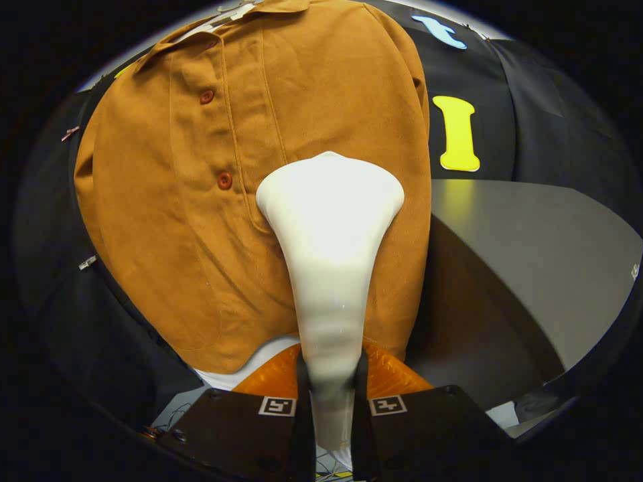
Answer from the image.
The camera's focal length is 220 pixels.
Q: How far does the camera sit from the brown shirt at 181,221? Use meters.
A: 0.176 m
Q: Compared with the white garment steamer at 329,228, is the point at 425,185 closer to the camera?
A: no
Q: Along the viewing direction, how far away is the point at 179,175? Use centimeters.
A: 15.8 cm
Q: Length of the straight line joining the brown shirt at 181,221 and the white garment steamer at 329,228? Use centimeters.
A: 14.7 cm
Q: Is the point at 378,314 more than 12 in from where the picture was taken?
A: no
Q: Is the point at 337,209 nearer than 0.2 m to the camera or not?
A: yes
